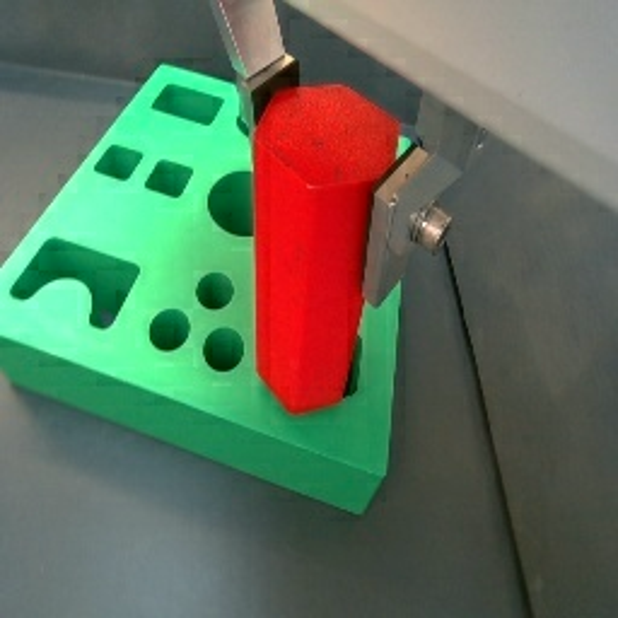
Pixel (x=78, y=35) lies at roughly 38.1cm from the camera.
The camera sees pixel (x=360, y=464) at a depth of 18.2cm.
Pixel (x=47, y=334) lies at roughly 19.5cm from the camera.
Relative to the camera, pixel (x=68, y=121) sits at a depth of 36.2cm.
